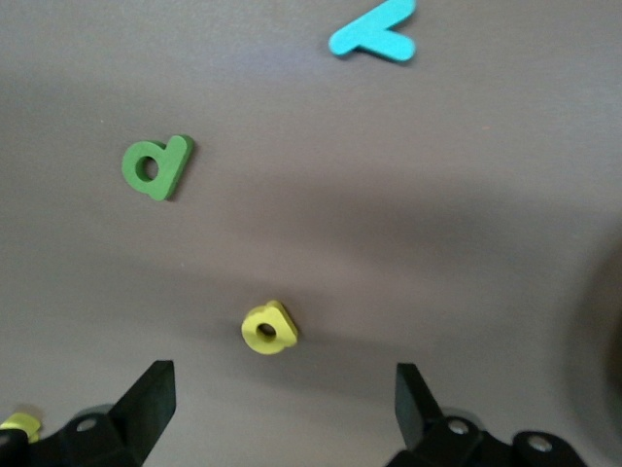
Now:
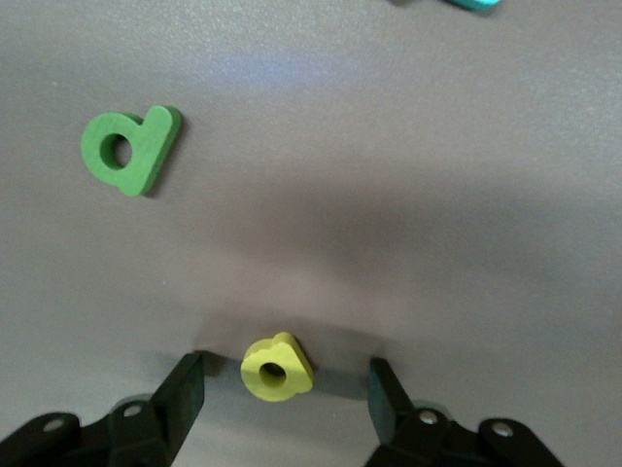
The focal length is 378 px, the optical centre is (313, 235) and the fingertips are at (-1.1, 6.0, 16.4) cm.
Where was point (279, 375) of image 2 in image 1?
[271, 333]
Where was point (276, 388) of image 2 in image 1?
[269, 343]
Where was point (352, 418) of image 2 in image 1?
[330, 367]
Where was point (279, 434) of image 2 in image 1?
[273, 381]
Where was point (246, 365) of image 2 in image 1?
[245, 325]
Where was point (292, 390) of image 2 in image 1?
[281, 345]
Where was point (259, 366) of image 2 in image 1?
[255, 326]
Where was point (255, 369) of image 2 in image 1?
[252, 328]
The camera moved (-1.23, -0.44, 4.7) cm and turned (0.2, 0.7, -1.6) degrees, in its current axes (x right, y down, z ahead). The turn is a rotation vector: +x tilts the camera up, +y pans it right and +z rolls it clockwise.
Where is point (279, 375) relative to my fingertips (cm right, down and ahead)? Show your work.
Same point in image 1: (271, 333)
Lens distortion: small
With the camera's turn undone = (271, 333) rotated by (-0.2, -0.7, 1.6) degrees = (264, 333)
Parallax in y = 333 - 375 = -42 px
Pixels from centre = 333 - 235 = 98 px
Depth = (focal length * move down - pixels from centre * move ahead) / parallax = (378 * (-0.44) - 98 * 4.7) / (-42) = (-166.32 - 460.6) / (-42) = -626.92 / (-42) = 14.9 cm
Right of the camera = (x - centre x) * depth / focal length = (279 - 313) * 14.9 / 378 = -1.3 cm
Down from the camera = (y - centre y) * depth / focal length = (375 - 235) * 14.9 / 378 = 5.5 cm
From the fingertips = (right, down, depth) - fingertips = (-1.3, 5.5, 14.9) - (-1.1, 6.0, 16.4) = (-0.2, -0.5, -1.5) cm
If I closed now, would that point be between the fingertips? yes
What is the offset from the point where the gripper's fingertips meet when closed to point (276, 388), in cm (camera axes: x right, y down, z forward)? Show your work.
Same point in image 1: (269, 343)
Lens distortion: small
With the camera's turn undone = (269, 343) rotated by (-0.2, -0.7, 1.6) degrees = (261, 343)
Parallax in y = 343 - 388 = -45 px
Pixels from centre = 343 - 235 = 108 px
Depth = (focal length * move down - pixels from centre * move ahead) / parallax = (378 * (-0.44) - 108 * 4.7) / (-45) = (-166.32 - 507.6) / (-45) = -673.92 / (-45) = 15.0 cm
Right of the camera = (x - centre x) * depth / focal length = (276 - 313) * 15.0 / 378 = -1.5 cm
Down from the camera = (y - centre y) * depth / focal length = (388 - 235) * 15.0 / 378 = 6.1 cm
From the fingertips = (right, down, depth) - fingertips = (-1.5, 6.1, 15.0) - (-1.1, 6.0, 16.4) = (-0.4, 0.1, -1.4) cm
If I closed now, would that point be between the fingertips? yes
